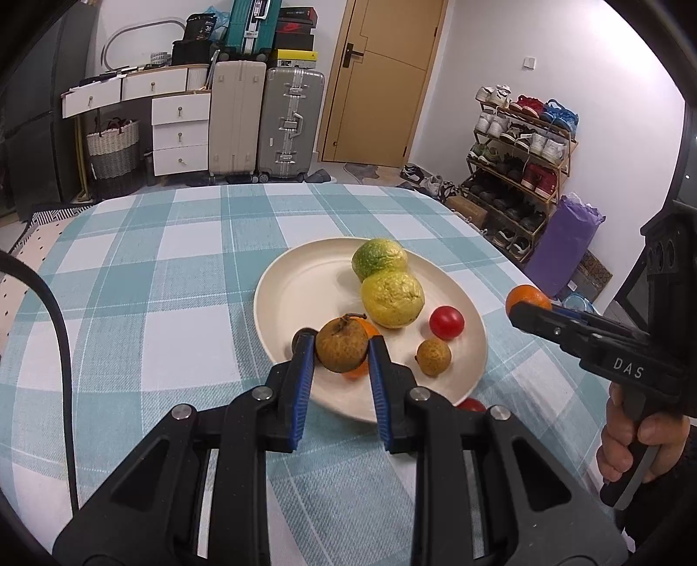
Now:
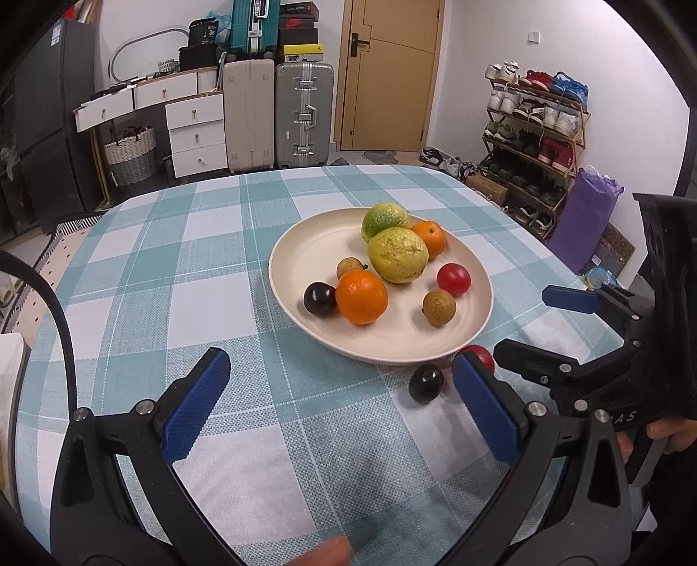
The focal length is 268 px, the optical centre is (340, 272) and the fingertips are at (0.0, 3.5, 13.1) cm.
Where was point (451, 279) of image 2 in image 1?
[444, 323]
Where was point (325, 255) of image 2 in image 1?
[313, 289]
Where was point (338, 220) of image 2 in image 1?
[328, 250]
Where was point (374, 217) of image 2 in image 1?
[369, 255]
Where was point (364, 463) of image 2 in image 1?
[360, 518]
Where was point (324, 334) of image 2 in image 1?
[314, 386]
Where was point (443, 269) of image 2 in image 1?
[437, 312]
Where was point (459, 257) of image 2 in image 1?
[452, 298]
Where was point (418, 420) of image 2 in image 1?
[412, 474]
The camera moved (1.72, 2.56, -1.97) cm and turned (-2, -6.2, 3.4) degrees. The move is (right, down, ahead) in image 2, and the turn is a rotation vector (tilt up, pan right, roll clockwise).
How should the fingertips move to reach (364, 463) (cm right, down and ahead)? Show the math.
Same point in image 1: (360, 518)
Lens distortion: too large to triangulate
Depth ≈ 12.7 cm
Right of the camera ≈ 1.4 cm
Down from the camera ≈ 11.1 cm
From the fingertips = (right, down, depth) − fingertips = (1.4, 11.1, 12.7) − (0.0, 3.5, 13.1) = (1.4, 7.6, -0.4) cm
Between the fingers? no
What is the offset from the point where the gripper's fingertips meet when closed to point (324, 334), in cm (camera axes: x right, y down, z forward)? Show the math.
Same point in image 1: (314, 386)
Lens distortion: too large to triangulate
Depth ≈ 19.2 cm
Right of the camera = (x − centre x) × depth / focal length = (324 − 340) × 19.2 / 268 = -1.1 cm
Down from the camera = (y − centre y) × depth / focal length = (334 − 272) × 19.2 / 268 = 4.4 cm
From the fingertips = (right, down, depth) − fingertips = (-1.1, 4.4, 19.2) − (0.0, 3.5, 13.1) = (-1.1, 0.9, 6.1) cm
Between the fingers? no
